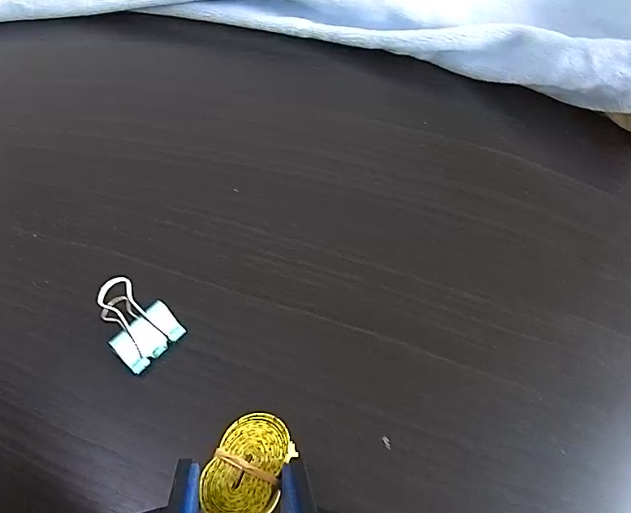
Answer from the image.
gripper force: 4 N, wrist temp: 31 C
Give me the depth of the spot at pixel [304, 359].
7.1 in
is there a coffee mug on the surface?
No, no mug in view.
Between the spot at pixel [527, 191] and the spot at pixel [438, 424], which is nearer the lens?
the spot at pixel [438, 424]
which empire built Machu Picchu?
The Inca Empire built Machu Picchu.
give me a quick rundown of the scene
A dark wood-grain surface fills most of the view, with a light blue, soft-looking cloth along the top edge. A light teal binder clip lies on the left. At the bottom, a rolled yellow tape with a band around it sits between the gripper fingers.
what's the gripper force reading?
The gripper force reads 4 N.
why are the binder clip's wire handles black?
They're not black, they're silver.
